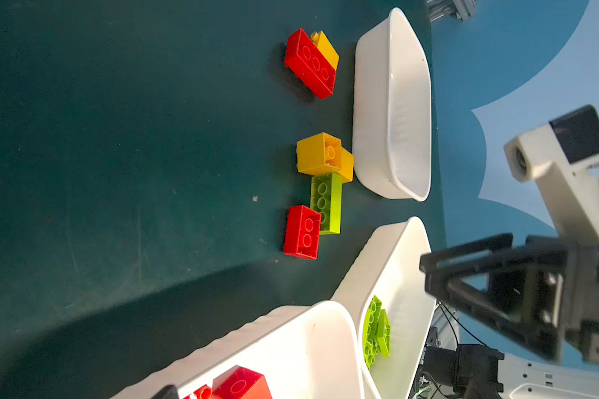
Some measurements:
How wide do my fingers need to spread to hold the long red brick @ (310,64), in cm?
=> 4.0 cm
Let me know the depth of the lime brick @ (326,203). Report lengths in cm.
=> 31.5 cm
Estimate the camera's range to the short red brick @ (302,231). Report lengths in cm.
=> 29.2 cm
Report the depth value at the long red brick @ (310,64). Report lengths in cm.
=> 30.2 cm
